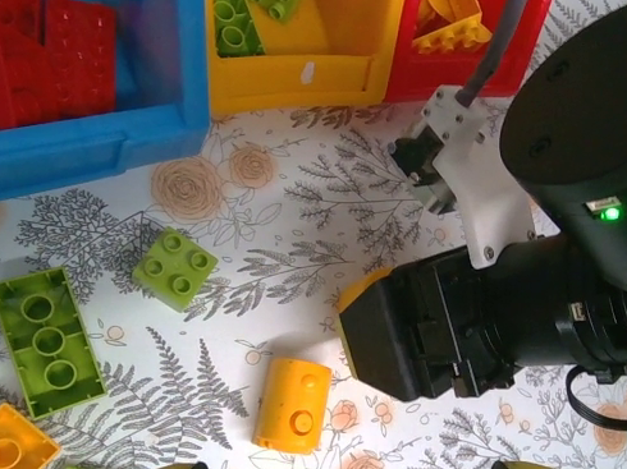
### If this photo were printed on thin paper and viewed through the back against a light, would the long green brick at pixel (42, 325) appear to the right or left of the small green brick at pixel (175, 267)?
Right.

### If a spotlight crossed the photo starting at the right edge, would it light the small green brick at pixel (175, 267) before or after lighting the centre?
After.

